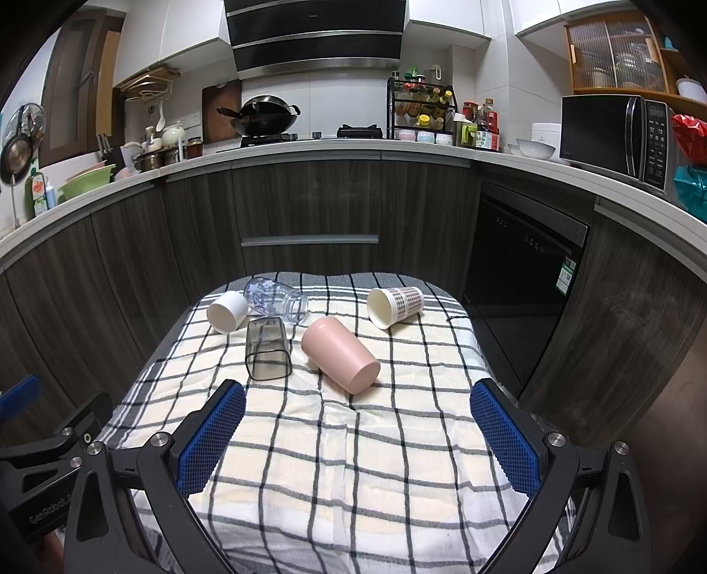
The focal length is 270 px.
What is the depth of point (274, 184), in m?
0.96
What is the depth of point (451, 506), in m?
0.22
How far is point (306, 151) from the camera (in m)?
0.89
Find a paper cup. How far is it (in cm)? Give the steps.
Location: (389, 305)
Opposite edges: (367, 309), (423, 307)
Apparent size = √((423 - 367)² + (309 - 307)²) = 56 px
Physical size ≈ 10.6 cm
Distance = focal length × physical size / apparent size = 270 × 10.6 / 56 = 51.1 cm
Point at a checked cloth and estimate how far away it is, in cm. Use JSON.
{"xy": [384, 479], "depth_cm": 25.7}
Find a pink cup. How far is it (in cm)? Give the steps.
Location: (335, 349)
Opposite edges: (310, 325), (370, 385)
Apparent size = √((370 - 310)² + (385 - 325)²) = 85 px
Physical size ≈ 12.0 cm
Distance = focal length × physical size / apparent size = 270 × 12.0 / 85 = 38.1 cm
